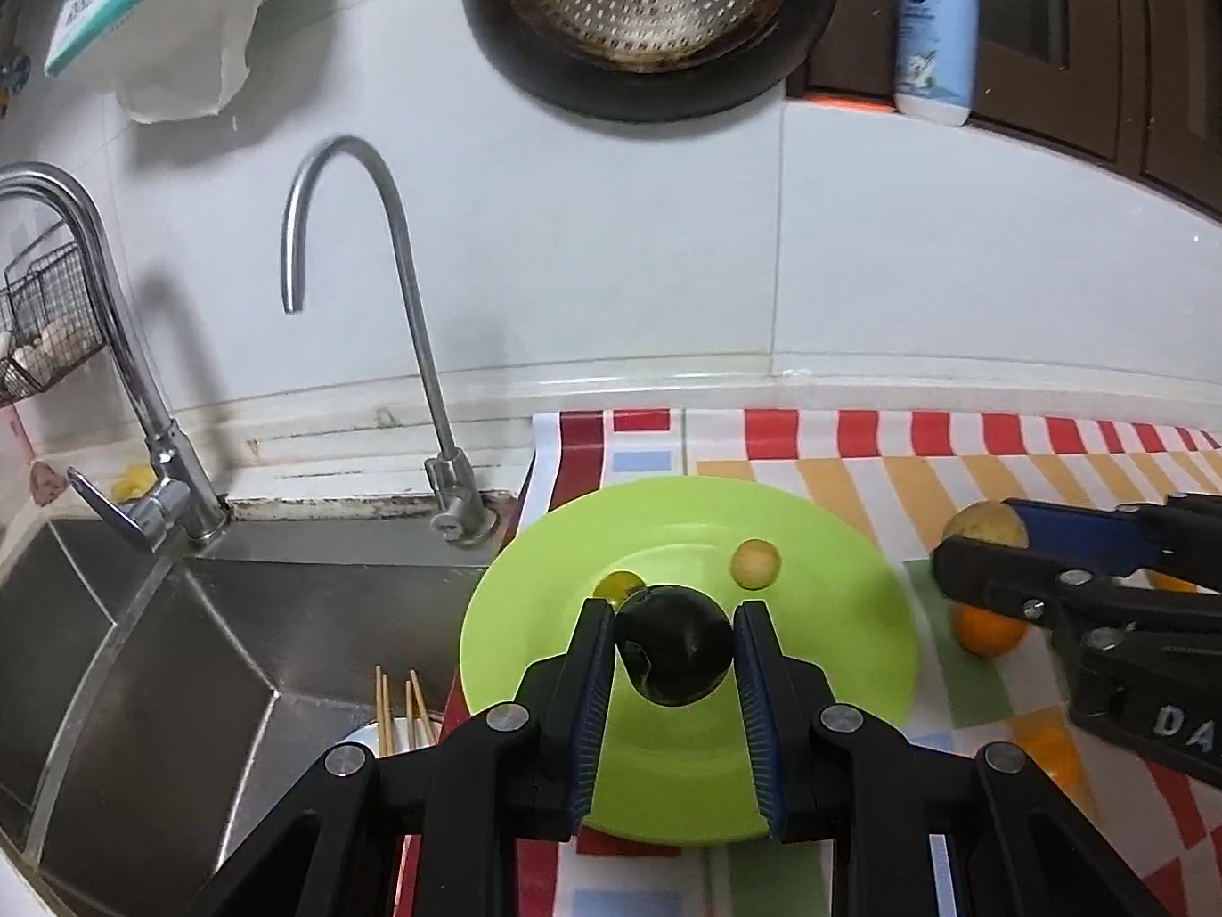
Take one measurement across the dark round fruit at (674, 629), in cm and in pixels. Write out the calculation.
Actual span ≈ 2.8 cm
Endpoints: (674, 585), (674, 706)
Span in pixels = 706 − 585 = 121 px
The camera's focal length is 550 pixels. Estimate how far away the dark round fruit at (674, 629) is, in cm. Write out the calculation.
Distance from the camera = focal length × actual span ÷ span in pixels = 550 × 2.8 ÷ 121 = 12.7 cm
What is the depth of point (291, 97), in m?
0.247
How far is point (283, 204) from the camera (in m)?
0.296
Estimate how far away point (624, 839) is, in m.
0.183
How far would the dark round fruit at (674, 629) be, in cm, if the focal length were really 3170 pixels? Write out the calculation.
Distance from the camera = focal length × actual span ÷ span in pixels = 3170 × 2.8 ÷ 121 = 73.4 cm
